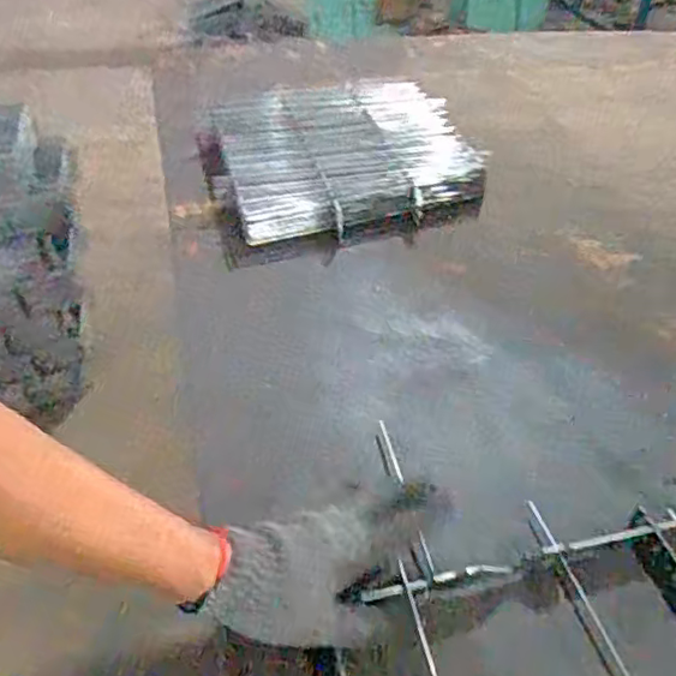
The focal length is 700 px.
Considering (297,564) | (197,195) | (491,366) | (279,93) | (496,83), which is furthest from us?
(496,83)

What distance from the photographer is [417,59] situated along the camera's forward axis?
1.221m

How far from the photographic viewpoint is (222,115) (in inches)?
40.85

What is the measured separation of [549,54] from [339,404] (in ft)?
2.770

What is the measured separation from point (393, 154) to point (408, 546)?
0.620 m

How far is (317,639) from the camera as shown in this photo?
0.474 meters

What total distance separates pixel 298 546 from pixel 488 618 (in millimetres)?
157

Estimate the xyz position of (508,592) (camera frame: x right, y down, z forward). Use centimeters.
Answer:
(12.9, 19.2, 53.9)

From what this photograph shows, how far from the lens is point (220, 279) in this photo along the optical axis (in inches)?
36.41

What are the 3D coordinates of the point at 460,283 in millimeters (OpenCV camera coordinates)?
(152, -67, 867)

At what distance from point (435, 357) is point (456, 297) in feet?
0.410

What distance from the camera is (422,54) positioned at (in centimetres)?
120.9

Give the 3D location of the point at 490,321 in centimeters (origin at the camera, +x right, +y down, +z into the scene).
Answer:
(17.5, -2.0, 80.3)

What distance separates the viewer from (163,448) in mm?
666

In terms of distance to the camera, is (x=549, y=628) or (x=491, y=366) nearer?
(x=549, y=628)

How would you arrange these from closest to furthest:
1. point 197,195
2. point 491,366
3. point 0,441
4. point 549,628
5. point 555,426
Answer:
point 0,441, point 549,628, point 555,426, point 491,366, point 197,195

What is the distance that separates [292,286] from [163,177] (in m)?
0.333

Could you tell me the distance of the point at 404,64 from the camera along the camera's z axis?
125.5cm

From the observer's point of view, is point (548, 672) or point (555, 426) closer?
point (548, 672)

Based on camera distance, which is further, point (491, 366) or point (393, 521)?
point (491, 366)

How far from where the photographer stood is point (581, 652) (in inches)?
20.18

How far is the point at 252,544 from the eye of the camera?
0.486 metres

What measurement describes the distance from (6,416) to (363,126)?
0.752 metres
